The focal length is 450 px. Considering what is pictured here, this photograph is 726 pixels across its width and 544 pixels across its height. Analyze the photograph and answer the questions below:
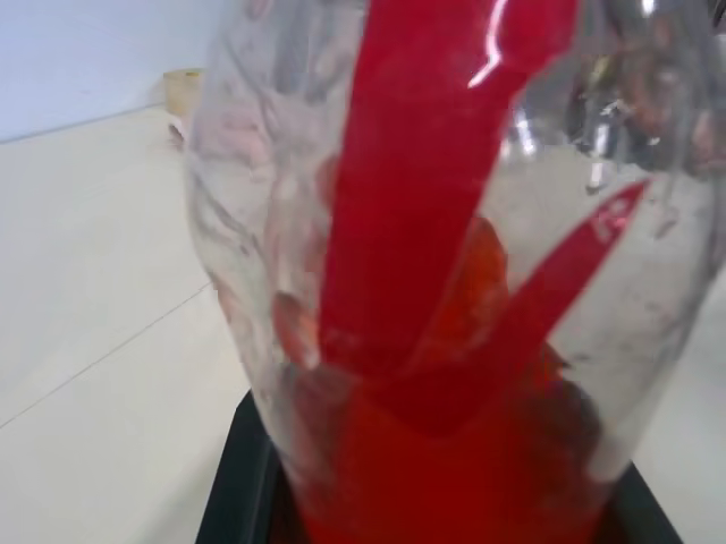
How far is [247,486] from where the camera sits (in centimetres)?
6.0

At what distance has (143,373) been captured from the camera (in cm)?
22.7

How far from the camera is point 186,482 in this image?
18.1cm

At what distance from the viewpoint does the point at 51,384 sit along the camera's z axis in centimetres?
21.8

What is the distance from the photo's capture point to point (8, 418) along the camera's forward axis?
202 millimetres

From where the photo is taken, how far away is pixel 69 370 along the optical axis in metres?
0.226

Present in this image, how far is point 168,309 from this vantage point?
0.266 m

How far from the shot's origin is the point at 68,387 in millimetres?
218

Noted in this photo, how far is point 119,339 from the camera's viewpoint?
0.245 m
